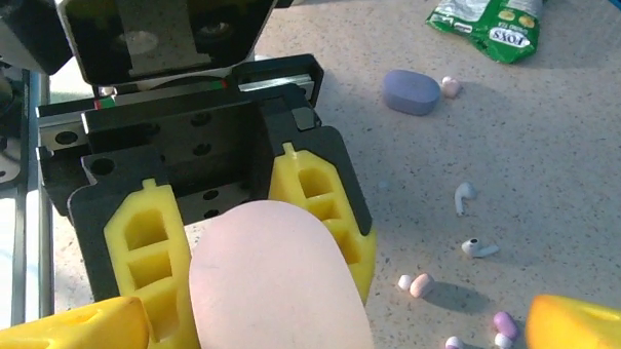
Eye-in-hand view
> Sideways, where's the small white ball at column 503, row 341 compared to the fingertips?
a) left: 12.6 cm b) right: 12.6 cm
b)
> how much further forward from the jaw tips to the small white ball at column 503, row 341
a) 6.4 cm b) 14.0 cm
b)
